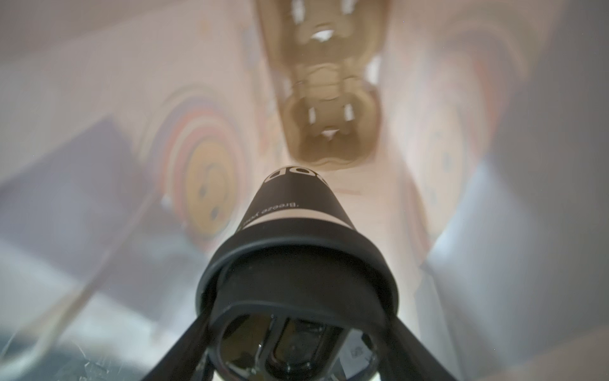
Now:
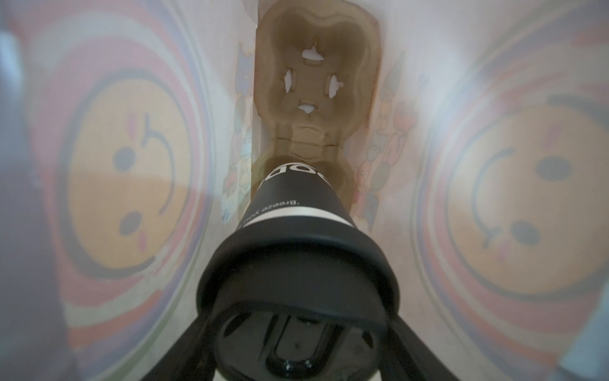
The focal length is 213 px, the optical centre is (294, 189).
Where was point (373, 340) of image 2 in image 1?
on the gripper
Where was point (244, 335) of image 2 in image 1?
on the gripper
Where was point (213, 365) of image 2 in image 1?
on the gripper
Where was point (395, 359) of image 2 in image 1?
on the gripper
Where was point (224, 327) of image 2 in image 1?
on the gripper
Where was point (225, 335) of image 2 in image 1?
on the gripper
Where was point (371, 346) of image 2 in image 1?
on the gripper
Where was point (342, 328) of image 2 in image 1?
on the gripper
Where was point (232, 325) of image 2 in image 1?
on the gripper
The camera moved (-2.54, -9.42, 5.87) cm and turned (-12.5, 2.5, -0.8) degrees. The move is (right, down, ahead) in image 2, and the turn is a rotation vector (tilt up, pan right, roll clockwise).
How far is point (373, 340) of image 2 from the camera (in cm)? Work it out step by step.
Match in image 1: it moves with the camera, so can't triangulate
Depth ≈ 7.0 cm
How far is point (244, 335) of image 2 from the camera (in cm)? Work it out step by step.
Match in image 1: it moves with the camera, so can't triangulate
Depth ≈ 7.0 cm
